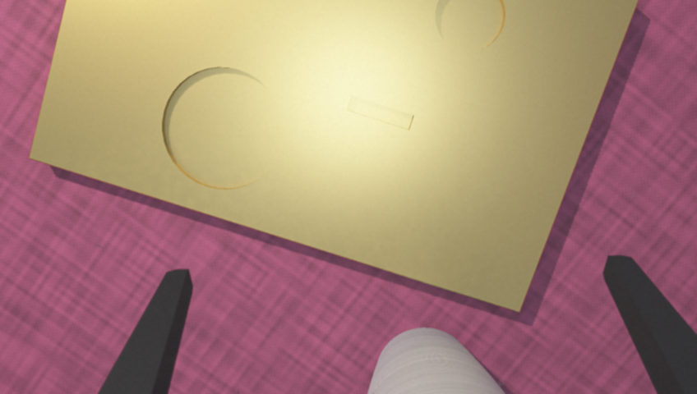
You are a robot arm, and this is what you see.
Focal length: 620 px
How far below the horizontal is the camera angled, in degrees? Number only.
81

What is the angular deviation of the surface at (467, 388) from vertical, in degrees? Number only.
4

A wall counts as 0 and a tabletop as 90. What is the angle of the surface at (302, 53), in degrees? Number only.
90

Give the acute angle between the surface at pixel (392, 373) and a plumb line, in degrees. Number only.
7

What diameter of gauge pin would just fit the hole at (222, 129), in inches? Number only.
2

